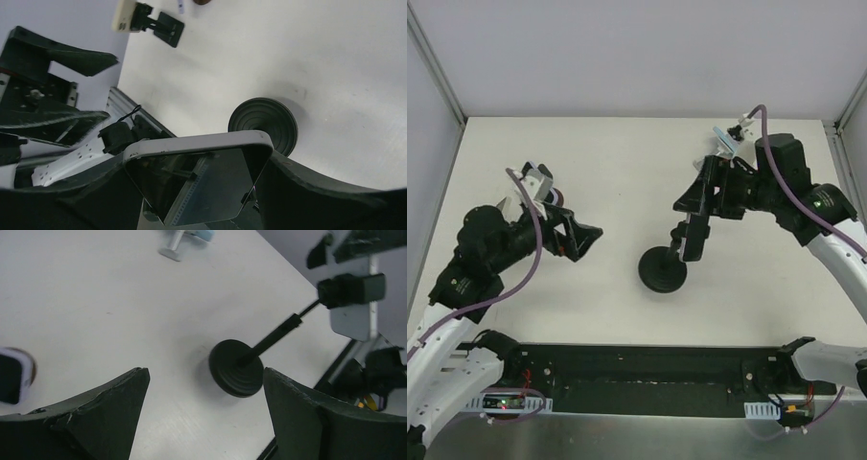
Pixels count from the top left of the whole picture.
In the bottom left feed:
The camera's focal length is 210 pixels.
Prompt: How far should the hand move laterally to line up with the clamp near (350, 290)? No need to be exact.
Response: Right by 6 in

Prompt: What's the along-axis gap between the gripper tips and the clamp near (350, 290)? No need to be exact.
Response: 4 in

